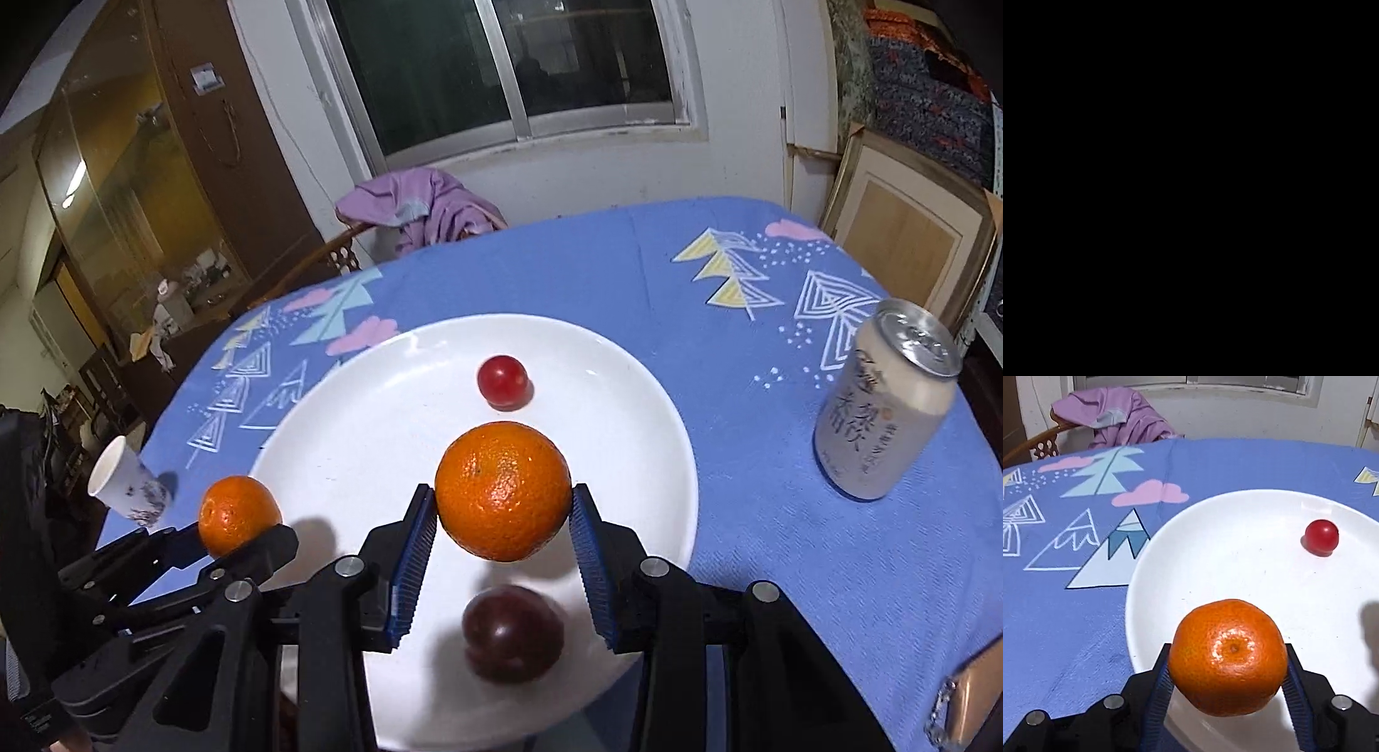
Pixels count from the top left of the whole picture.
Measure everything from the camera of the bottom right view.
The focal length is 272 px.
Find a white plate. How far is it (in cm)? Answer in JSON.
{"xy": [1231, 514], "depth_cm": 23.5}
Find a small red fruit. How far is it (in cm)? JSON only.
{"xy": [1322, 537], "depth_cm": 22.5}
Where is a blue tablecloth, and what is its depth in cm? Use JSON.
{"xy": [1033, 647], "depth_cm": 16.1}
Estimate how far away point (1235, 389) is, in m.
0.99
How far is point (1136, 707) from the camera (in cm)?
7.5
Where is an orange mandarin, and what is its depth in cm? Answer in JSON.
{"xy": [1229, 657], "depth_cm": 9.1}
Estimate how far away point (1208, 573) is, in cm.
20.8
